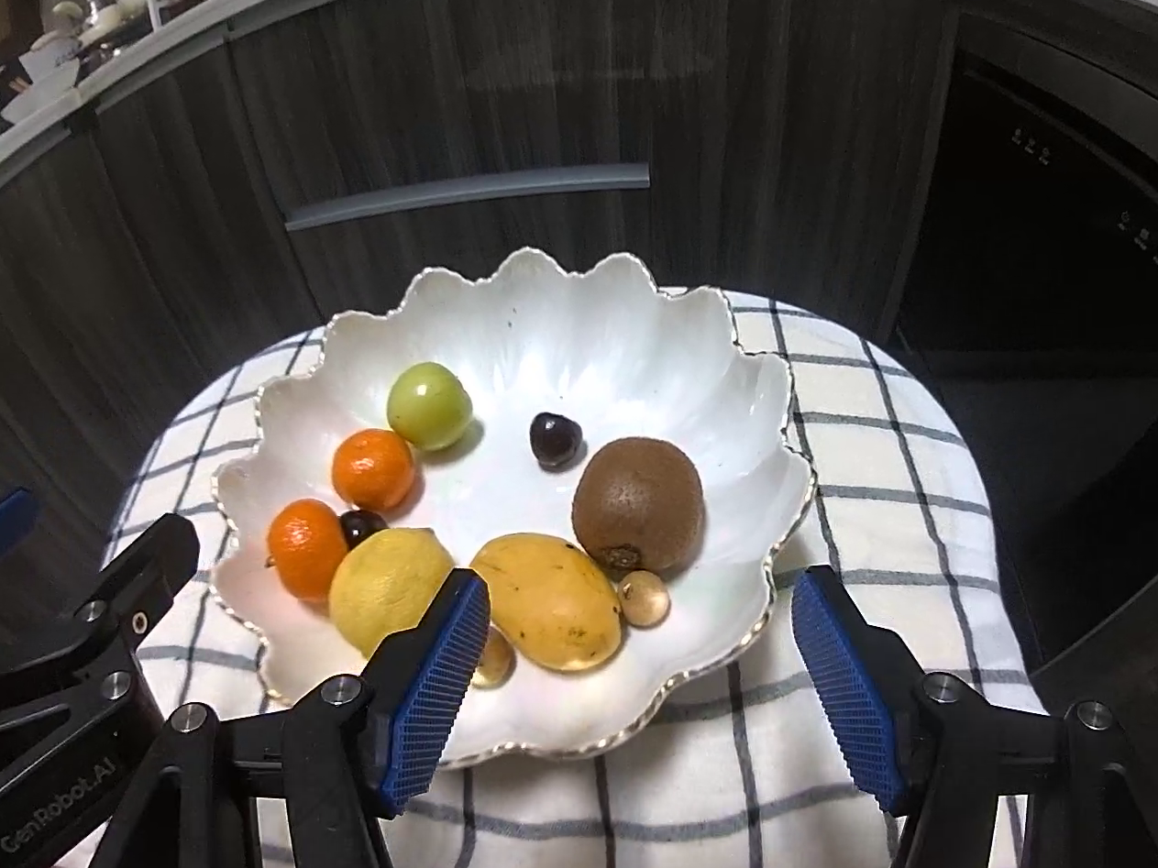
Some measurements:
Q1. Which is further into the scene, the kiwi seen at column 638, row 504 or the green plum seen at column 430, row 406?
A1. The green plum.

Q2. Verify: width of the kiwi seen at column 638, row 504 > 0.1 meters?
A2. No.

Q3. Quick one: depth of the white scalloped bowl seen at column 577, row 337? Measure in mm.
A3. 344 millimeters.

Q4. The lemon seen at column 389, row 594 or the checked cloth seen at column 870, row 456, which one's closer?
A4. The lemon.

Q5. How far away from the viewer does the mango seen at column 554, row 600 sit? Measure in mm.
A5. 216 millimeters.

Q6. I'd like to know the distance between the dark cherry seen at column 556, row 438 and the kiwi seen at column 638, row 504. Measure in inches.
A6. 3.1 inches.

